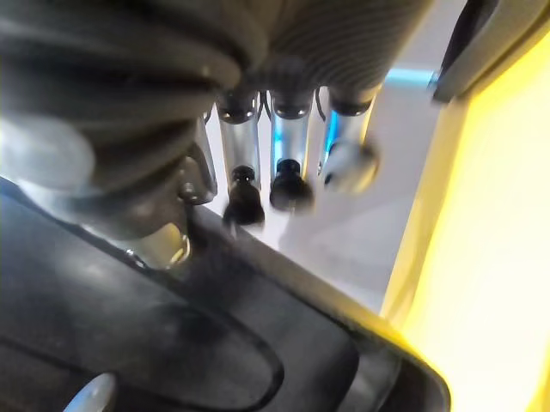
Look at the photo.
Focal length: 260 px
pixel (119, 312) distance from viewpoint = 0.196 meters
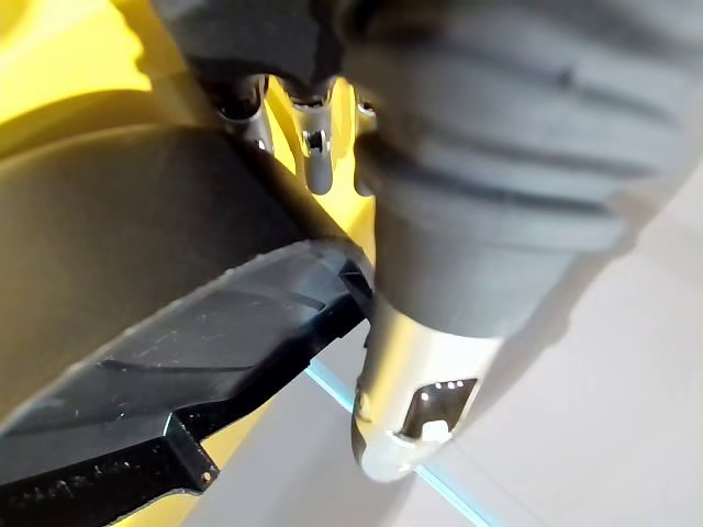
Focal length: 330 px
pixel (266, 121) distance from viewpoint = 0.109 meters
